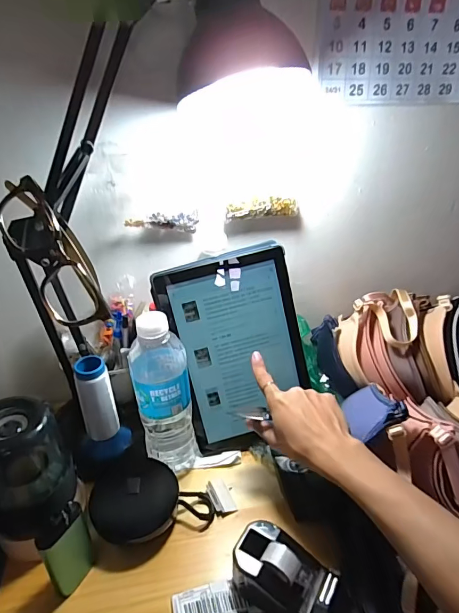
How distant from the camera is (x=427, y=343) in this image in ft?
1.634

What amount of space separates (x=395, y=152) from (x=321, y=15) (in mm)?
181

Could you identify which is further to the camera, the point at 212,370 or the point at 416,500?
the point at 212,370

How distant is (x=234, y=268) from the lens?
0.479 m

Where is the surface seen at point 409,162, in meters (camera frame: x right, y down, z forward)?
(0.233, -0.186, 0.526)

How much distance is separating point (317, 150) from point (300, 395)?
0.285 meters

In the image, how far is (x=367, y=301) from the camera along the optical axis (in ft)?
1.734

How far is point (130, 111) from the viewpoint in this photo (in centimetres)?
43.7

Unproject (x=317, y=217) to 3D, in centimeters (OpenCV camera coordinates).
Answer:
(11.5, -11.8, 53.7)

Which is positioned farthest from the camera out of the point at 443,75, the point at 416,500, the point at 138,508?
the point at 443,75

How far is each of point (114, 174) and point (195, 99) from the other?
0.121 meters

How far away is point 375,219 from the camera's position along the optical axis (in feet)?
1.829

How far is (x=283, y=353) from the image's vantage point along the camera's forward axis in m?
0.504

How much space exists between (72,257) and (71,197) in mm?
61

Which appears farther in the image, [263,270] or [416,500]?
[263,270]

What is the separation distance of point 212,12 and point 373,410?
39.7 centimetres

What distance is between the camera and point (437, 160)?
0.529 metres

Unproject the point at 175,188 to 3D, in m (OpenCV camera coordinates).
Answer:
(-0.064, -0.140, 0.484)

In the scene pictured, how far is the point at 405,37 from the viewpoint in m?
0.442

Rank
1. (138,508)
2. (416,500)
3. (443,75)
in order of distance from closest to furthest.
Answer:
(416,500) < (138,508) < (443,75)

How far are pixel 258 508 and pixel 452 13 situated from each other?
58.3 centimetres

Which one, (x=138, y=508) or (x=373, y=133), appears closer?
(x=138, y=508)

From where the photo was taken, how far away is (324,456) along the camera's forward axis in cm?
37.6
